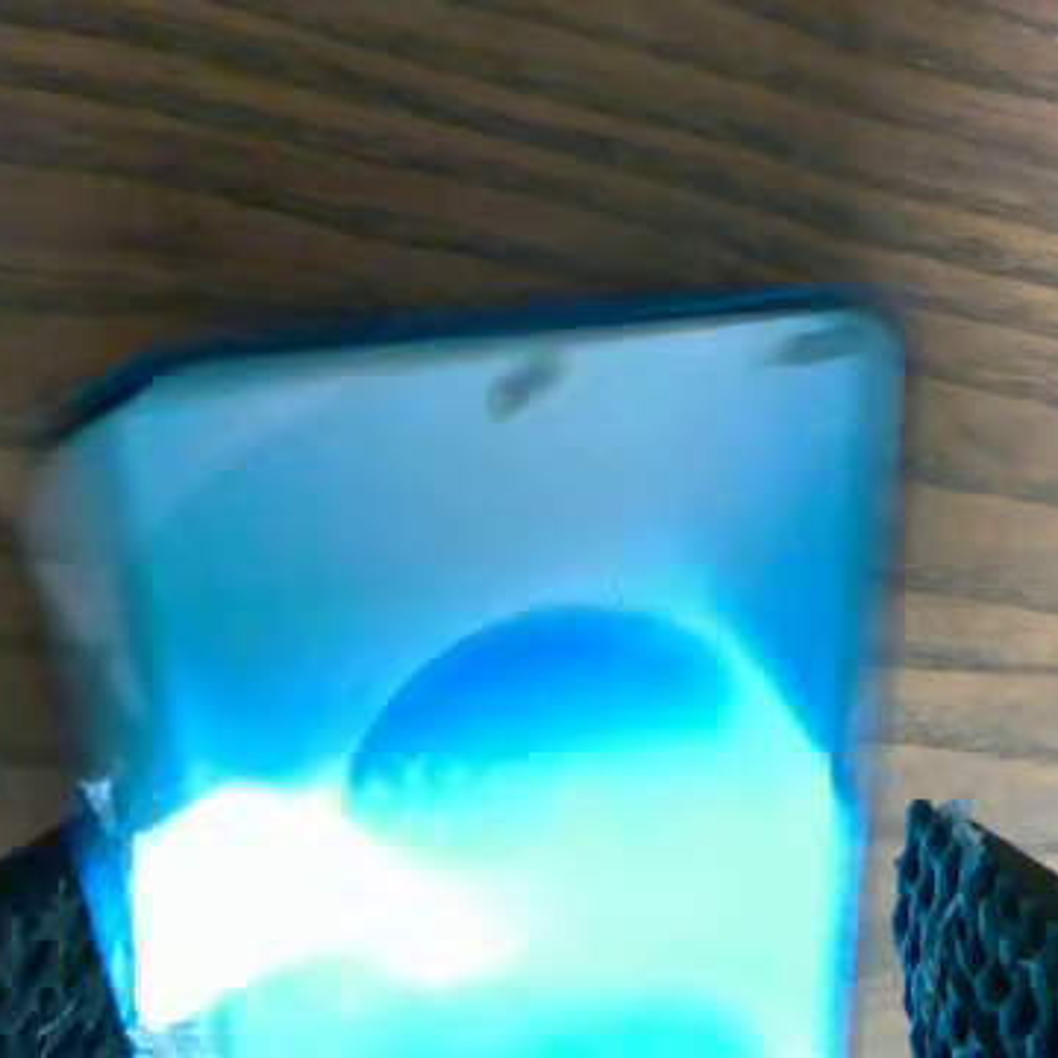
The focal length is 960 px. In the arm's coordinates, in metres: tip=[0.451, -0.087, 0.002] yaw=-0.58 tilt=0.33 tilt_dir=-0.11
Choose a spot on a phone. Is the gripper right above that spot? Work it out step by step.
Phone: at (468, 648)
Spot straight below the gripper: (518, 849)
Gap right in the image: about -0.005 m
Gap up in the image: about 0.022 m
Image right, in the arm's axes = (cos(yaw), sin(yaw)) = (cos(-0.58), sin(-0.58)) = (0.836, -0.548)
Image up, in the arm's axes = (-sin(yaw), cos(yaw)) = (0.548, 0.836)
Move = gap right * image right + gap up * image up = -0.005 * (0.836, -0.548) + 0.022 * (0.548, 0.836) = (0.008, 0.021) m
Goal = tip + move = (0.451, -0.087) + (0.008, 0.021) = (0.459, -0.066) m
Length of the move = sqrt(0.008^2 + 0.021^2) = 0.022 m
Lined up (within 0.02 m)? 0.022 >= 0.02, so no
